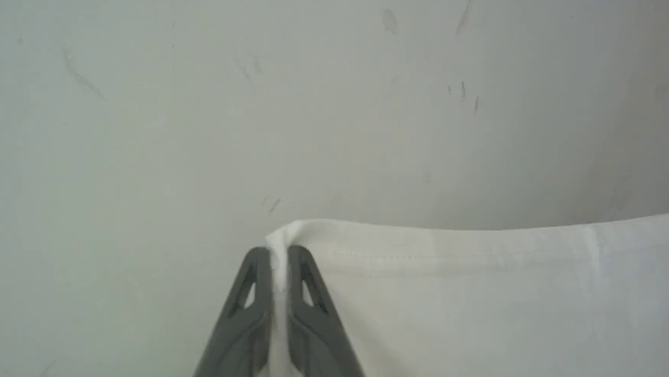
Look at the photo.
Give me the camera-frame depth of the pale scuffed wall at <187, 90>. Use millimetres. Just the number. 222
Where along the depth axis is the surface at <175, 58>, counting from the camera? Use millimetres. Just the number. 211
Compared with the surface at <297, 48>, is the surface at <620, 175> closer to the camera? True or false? false
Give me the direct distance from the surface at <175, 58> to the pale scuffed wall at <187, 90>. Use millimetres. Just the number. 19
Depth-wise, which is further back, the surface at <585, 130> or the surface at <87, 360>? surface at <585, 130>
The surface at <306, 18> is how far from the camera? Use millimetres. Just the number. 228
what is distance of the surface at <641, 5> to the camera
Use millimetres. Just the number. 331
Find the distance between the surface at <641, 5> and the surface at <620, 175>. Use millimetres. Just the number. 169
